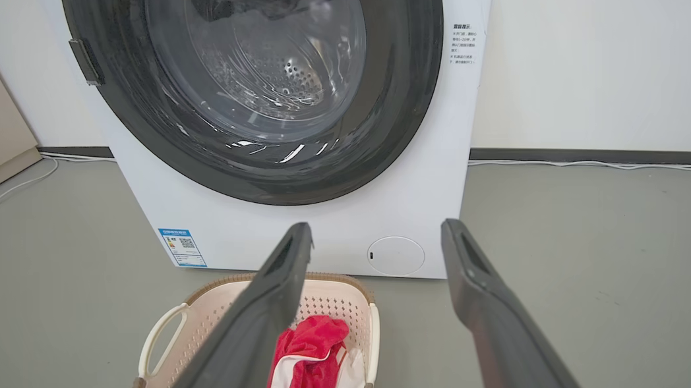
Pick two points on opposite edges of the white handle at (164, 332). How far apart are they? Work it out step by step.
Physical size ≈ 10.6 cm
Endpoints: (140, 377), (179, 305)
Size in pixels = √((179 - 140)² + (377 - 305)²) = 82 px
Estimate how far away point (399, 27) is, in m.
0.411
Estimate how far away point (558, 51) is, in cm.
89.1
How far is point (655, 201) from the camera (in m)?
0.852
